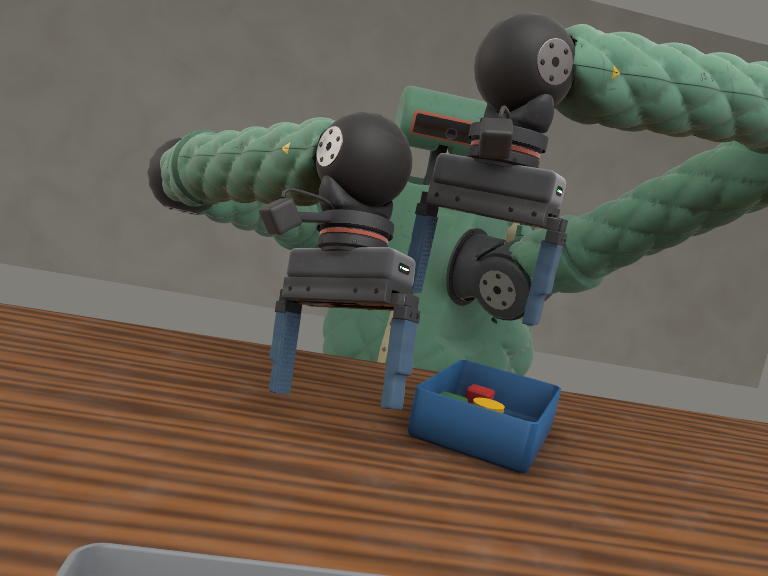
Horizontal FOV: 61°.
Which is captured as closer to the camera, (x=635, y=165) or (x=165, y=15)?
(x=165, y=15)

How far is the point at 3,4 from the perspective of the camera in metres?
4.47

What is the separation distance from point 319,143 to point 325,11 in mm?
4565

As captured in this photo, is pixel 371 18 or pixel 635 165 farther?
pixel 635 165

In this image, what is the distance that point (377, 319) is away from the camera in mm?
1313

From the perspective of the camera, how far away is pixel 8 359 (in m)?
0.62

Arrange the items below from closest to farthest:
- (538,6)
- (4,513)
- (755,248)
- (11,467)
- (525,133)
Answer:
(4,513) → (11,467) → (525,133) → (538,6) → (755,248)

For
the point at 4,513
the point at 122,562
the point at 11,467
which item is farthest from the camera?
the point at 11,467

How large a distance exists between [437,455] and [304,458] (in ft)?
0.43

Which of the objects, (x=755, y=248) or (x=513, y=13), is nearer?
(x=513, y=13)

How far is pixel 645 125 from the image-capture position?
636mm

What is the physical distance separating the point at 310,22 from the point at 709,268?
375.9 centimetres

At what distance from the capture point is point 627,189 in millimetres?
5225

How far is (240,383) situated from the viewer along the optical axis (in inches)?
27.01

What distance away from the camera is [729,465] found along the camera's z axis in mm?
732

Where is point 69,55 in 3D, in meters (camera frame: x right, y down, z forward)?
(-2.210, -1.634, 4.575)

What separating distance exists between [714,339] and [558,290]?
16.691 ft

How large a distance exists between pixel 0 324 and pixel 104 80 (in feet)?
14.66

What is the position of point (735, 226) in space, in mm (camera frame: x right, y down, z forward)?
(2909, -509, 5389)

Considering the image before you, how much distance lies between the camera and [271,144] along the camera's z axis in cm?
65.9

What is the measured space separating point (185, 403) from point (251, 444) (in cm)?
9.8

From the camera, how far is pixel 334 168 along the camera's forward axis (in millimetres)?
568

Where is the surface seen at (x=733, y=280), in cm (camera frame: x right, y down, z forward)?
(293.5, -6.3, 546.7)
